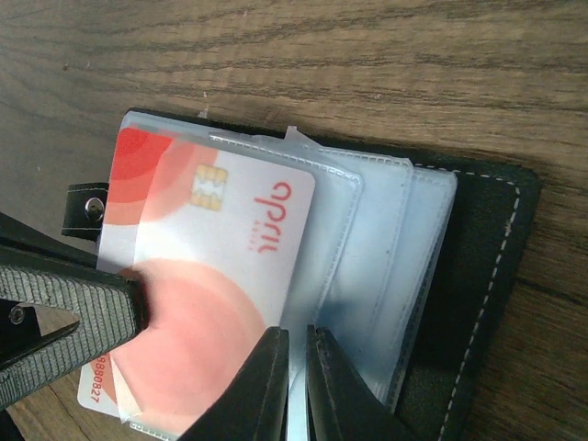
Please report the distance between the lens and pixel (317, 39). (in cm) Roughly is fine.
The camera sees pixel (317, 39) at a depth of 11 centimetres.
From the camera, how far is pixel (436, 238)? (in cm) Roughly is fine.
From the viewpoint of this photo, pixel (436, 238) is 8 centimetres away.
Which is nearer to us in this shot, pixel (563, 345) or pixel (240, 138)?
For pixel (563, 345) versus pixel (240, 138), closer to the camera is pixel (563, 345).
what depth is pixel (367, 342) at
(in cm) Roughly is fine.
The range from the camera to pixel (367, 342) is 9 centimetres.
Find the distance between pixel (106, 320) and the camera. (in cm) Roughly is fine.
Seen from the camera, pixel (106, 320) lies at a depth of 10 centimetres.
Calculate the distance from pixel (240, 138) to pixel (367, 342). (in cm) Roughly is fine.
Measured point to point, pixel (240, 138) and pixel (367, 342) are 6 centimetres apart.
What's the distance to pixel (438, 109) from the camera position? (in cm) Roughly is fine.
The z-distance from the camera to pixel (438, 109) is 9 centimetres.
